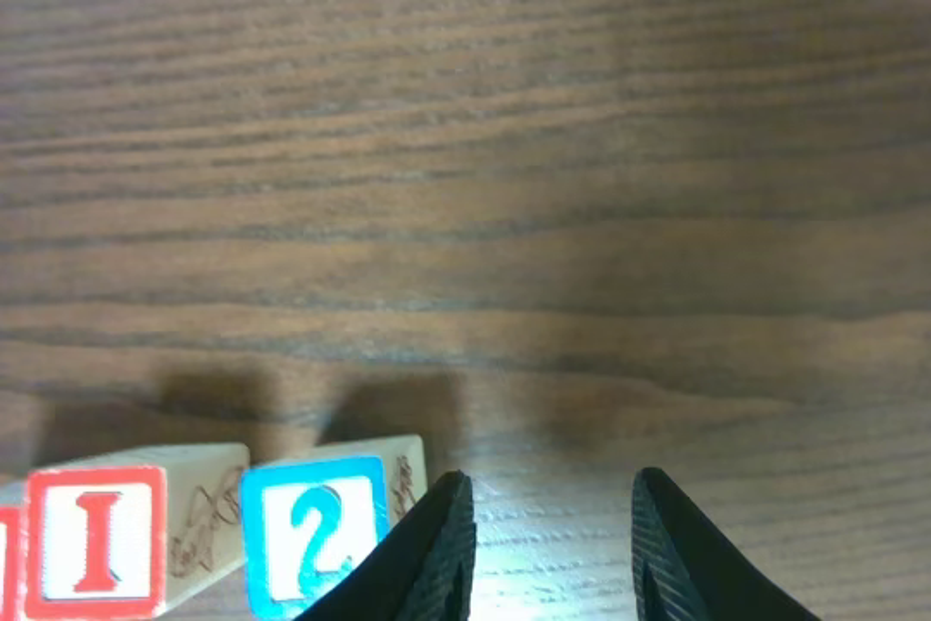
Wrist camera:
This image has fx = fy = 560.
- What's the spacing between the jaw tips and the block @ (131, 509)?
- Measured from the fingertips, the block @ (131, 509) is 8.5 cm away.
